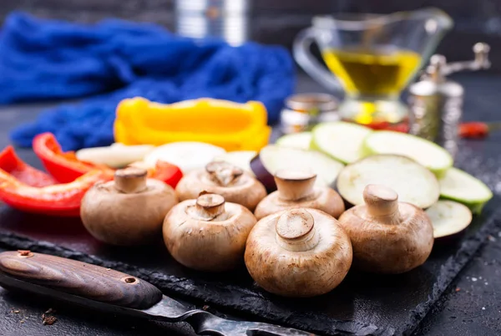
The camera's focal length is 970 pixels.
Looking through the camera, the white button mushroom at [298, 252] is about 475 mm away.
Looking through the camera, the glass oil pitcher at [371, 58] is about 785 mm away.
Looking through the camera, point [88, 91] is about 890 mm away.
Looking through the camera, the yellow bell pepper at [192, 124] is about 696 mm away.
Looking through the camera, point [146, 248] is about 532 mm away.
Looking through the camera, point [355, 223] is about 499 mm away.
